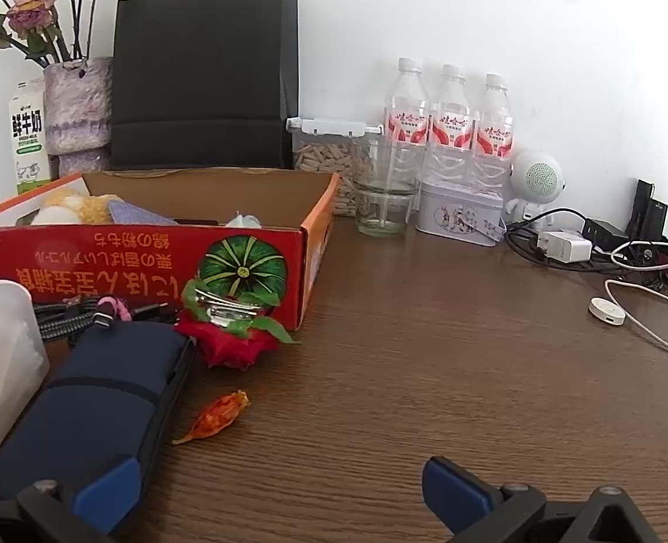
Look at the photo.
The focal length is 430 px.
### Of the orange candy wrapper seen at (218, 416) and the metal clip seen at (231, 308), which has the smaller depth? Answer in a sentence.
From the camera's viewpoint, the closer of the orange candy wrapper seen at (218, 416) and the metal clip seen at (231, 308) is the orange candy wrapper.

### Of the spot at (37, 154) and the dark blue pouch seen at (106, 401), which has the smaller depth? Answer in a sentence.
From the camera's viewpoint, the closer of the spot at (37, 154) and the dark blue pouch seen at (106, 401) is the dark blue pouch seen at (106, 401).

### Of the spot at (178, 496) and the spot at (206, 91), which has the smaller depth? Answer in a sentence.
From the camera's viewpoint, the closer of the spot at (178, 496) and the spot at (206, 91) is the spot at (178, 496).

